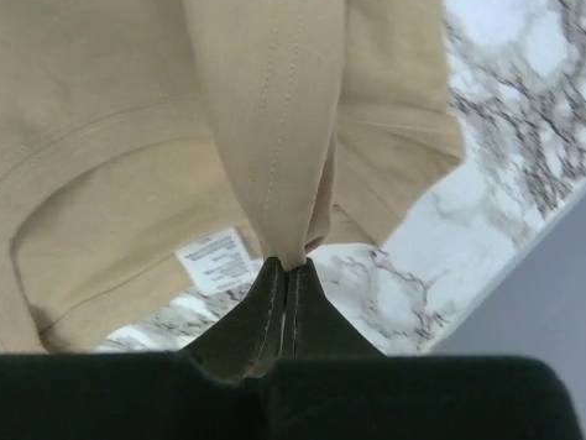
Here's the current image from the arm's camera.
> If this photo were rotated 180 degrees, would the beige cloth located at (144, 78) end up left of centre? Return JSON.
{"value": "no"}
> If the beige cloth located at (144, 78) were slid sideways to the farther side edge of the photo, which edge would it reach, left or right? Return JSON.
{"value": "right"}
